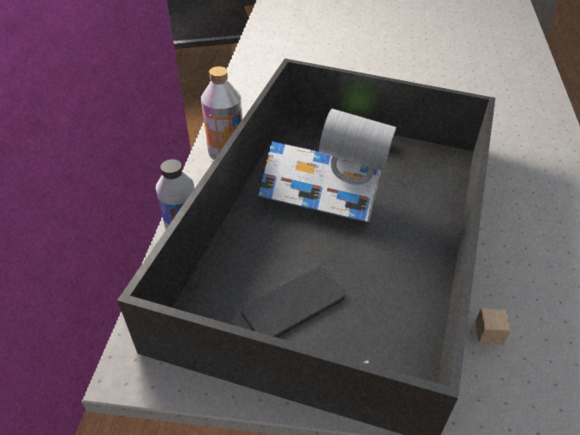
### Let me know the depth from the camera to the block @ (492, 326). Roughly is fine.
72 cm.

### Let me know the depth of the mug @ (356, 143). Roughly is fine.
82 cm.

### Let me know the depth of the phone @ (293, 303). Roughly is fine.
78 cm.

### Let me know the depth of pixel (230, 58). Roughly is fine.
273 cm.

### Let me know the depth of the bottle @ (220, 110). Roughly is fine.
94 cm.

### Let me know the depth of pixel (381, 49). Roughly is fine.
132 cm.

